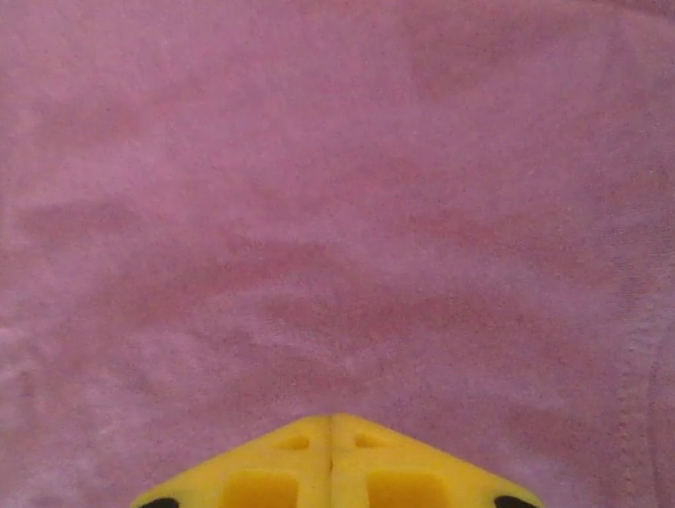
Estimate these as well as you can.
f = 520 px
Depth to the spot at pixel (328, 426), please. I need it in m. 0.085
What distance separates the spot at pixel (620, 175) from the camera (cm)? 12.5
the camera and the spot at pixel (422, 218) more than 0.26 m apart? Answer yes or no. no
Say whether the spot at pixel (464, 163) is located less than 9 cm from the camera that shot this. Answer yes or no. no
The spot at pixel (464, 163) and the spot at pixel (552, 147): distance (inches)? 0.9
